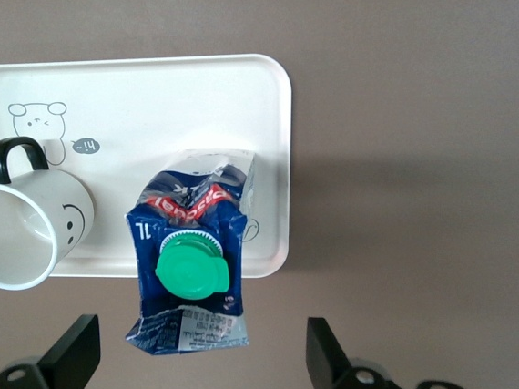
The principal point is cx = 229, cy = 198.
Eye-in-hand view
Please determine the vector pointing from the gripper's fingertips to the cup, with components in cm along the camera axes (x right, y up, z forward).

[-20.4, 3.0, 18.2]

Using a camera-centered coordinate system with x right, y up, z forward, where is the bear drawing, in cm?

[-19.0, 7.6, 34.7]

